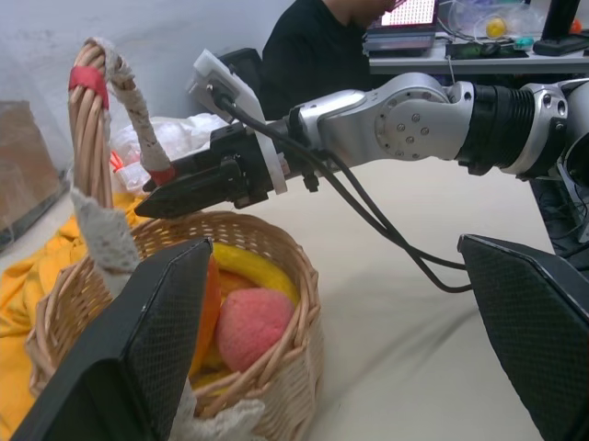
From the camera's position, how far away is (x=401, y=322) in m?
0.316

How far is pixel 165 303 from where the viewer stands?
0.226 ft

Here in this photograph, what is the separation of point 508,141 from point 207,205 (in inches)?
8.64

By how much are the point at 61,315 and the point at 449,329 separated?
298 mm

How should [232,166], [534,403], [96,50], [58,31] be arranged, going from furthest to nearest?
[58,31] → [232,166] → [96,50] → [534,403]

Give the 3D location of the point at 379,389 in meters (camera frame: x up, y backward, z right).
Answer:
(-0.127, -0.271, 0.065)

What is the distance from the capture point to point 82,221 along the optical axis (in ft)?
0.464

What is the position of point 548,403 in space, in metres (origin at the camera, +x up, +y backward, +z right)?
(-0.034, -0.067, 0.048)

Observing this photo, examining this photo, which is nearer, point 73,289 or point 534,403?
point 534,403

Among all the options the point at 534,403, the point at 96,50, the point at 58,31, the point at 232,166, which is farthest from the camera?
the point at 58,31

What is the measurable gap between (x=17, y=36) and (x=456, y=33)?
3.816 feet

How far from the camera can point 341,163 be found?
269mm

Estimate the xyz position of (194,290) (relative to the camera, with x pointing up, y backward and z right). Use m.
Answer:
(-0.017, -0.086, -0.023)

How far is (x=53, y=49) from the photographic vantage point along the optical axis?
67.7 cm

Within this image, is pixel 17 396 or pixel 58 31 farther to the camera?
pixel 58 31

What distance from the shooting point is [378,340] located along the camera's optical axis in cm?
30.4

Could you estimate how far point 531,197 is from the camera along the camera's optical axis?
1.461 feet

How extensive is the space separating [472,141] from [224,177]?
0.175m

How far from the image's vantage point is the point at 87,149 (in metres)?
0.140

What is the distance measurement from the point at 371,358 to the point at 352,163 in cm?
15.7

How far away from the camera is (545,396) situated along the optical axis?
6.8 centimetres

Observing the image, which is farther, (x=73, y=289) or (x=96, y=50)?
(x=73, y=289)
